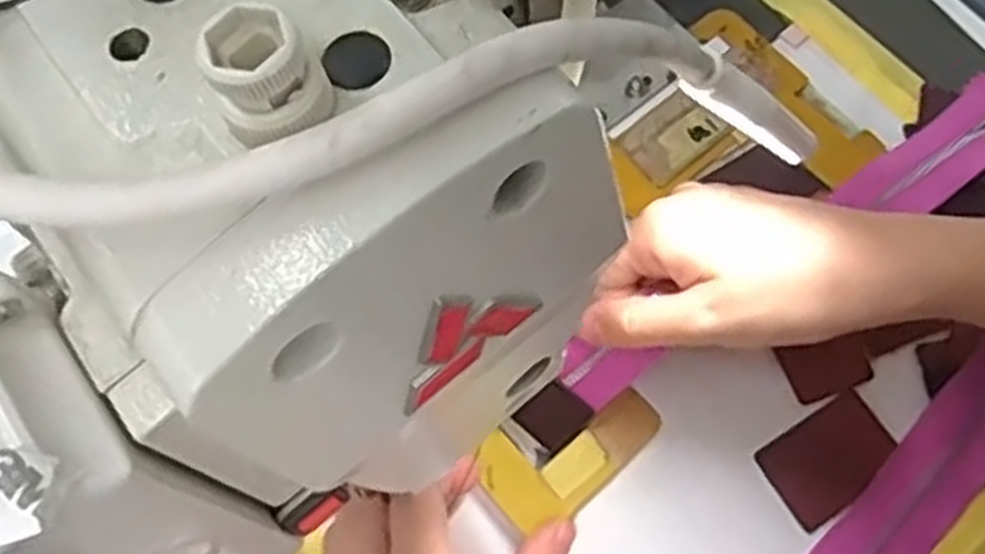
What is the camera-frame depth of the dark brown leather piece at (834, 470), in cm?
39.5
